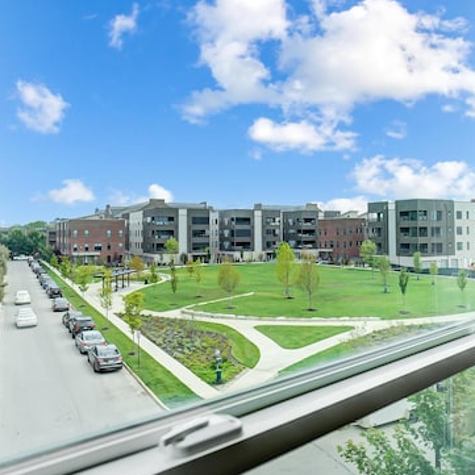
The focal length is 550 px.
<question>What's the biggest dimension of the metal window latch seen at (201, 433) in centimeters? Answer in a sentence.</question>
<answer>A ruler laid along the metal window latch seen at (201, 433) would read about 7.0 centimeters.</answer>
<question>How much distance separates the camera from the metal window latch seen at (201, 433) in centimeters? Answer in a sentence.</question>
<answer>The metal window latch seen at (201, 433) is at a depth of 44.8 centimeters.</answer>
